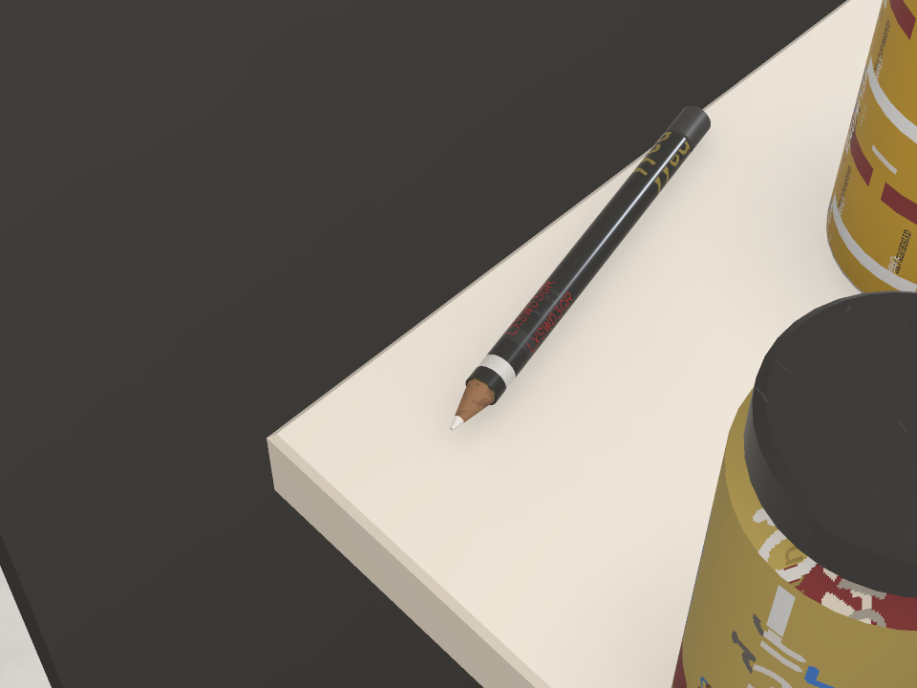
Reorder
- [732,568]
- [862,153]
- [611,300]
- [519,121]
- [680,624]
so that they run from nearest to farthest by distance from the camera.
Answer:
[732,568]
[680,624]
[862,153]
[611,300]
[519,121]

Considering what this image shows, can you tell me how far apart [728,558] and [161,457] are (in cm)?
56.1

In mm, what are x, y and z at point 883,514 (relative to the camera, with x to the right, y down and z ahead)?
(70, 28, 287)

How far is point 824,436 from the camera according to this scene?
29.7 cm

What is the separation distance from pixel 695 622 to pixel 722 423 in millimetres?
112

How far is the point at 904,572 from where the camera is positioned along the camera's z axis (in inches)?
11.30

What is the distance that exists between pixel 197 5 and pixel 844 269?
0.983ft

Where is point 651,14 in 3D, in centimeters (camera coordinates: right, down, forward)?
(10.4, -17.7, 93.6)

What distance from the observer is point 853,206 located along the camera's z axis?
18.40 inches

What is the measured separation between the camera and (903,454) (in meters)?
0.294

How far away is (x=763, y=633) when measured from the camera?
320mm

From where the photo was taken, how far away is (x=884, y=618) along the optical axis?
0.297 meters

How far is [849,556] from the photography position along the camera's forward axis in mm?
289

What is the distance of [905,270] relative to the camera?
0.462 metres

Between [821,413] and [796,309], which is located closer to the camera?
[821,413]

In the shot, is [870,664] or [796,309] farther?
[796,309]

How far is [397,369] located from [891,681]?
191 mm
